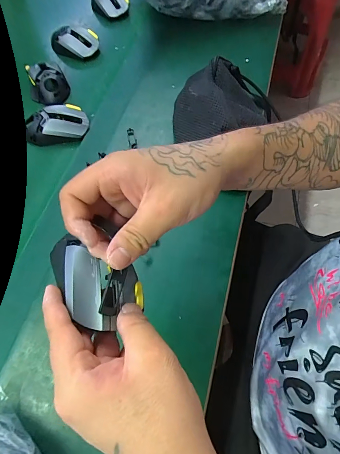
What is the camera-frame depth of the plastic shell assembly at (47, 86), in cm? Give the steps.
Opposite edges: (30, 86), (69, 86)
Physical span parallel to the image plane ≈ 7.6 cm
Span in pixels = 69 - 30 = 39 px
Focal length ≈ 300 px
Distance from the camera = focal length * physical span / span in pixels = 300 * 7.6 / 39 = 58.5 cm
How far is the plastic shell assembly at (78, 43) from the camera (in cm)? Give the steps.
Opposite edges: (50, 43), (99, 43)
Physical span parallel to the image plane ≈ 10.1 cm
Span in pixels = 99 - 50 = 49 px
Distance from the camera = focal length * physical span / span in pixels = 300 * 10.1 / 49 = 61.8 cm
